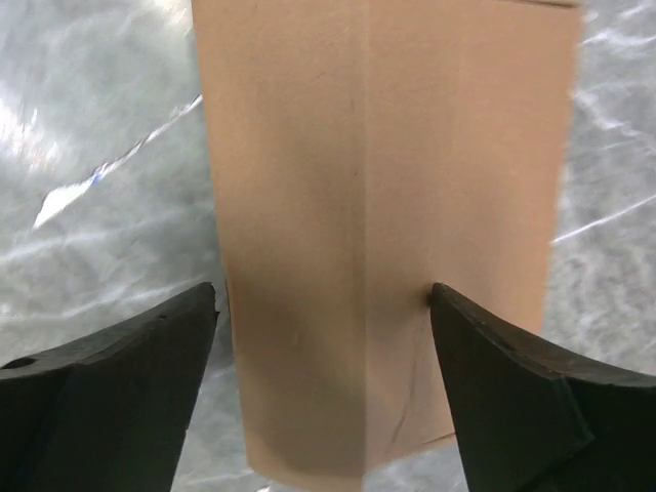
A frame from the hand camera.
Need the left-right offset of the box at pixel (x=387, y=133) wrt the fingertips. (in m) Just about 0.022 metres right.
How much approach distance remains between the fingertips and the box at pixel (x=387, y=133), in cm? 2.9 centimetres in the pointing direction.
